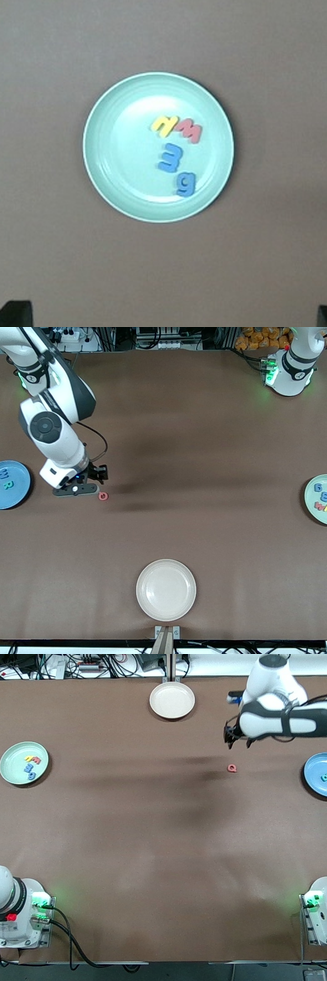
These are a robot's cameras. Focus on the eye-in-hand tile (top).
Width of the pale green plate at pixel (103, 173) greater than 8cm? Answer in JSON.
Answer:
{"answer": true}
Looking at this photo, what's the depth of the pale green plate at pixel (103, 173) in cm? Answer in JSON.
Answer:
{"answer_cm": 64.9}
